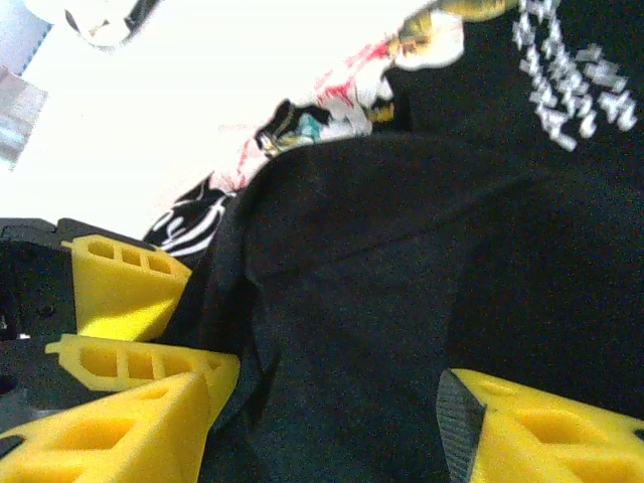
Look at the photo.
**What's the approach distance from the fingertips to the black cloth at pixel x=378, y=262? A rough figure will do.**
approx. 5 cm

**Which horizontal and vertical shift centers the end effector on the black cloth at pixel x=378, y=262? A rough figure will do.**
right: 2 cm, up: 1 cm

